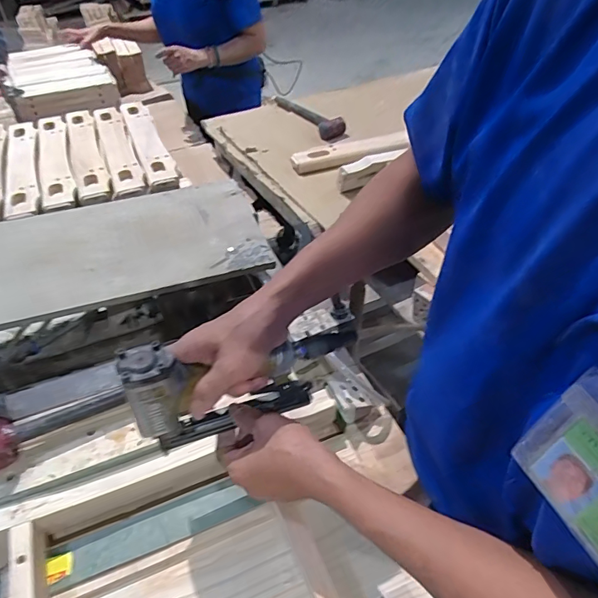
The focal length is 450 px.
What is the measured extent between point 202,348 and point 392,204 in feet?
0.767

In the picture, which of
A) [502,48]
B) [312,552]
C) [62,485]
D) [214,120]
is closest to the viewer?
[502,48]

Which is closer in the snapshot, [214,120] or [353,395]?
[353,395]

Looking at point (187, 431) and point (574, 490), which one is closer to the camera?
point (574, 490)

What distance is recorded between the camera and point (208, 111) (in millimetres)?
1653

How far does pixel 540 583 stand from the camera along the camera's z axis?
0.292 metres

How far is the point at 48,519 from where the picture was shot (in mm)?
461

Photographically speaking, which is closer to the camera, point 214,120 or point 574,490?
point 574,490

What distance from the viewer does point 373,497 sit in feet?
1.156

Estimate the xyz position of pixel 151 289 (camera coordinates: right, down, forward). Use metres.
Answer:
(-0.216, -0.013, 0.644)

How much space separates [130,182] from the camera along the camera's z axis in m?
0.993

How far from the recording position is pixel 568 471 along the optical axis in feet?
0.775

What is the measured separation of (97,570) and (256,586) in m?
0.174

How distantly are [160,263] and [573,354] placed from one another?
0.582 m

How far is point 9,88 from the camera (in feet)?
4.260

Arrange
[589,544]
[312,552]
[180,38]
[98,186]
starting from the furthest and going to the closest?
[180,38]
[98,186]
[312,552]
[589,544]

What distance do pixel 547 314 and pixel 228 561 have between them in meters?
0.421

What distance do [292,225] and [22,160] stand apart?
25.64 inches

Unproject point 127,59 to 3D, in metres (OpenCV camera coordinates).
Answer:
(-0.664, -0.918, 1.753)

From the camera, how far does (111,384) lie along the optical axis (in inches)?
22.34

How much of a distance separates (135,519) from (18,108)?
1.217m

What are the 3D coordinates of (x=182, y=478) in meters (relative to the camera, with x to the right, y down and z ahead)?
(-0.145, 0.223, 0.534)

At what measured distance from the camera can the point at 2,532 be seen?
0.443 metres
